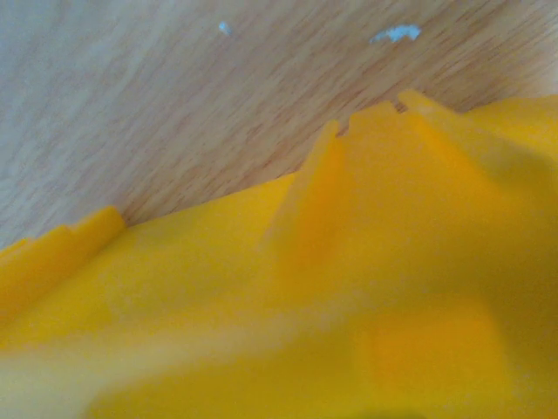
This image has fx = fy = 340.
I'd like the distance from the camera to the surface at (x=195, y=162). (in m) 0.104 metres
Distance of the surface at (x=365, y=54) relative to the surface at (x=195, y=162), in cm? 5.6 centimetres
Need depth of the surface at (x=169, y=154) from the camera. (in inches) 4.1 inches
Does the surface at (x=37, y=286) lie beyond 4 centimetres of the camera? yes
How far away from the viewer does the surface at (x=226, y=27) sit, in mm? 86 millimetres
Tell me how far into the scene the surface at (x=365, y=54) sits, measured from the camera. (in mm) 82 millimetres
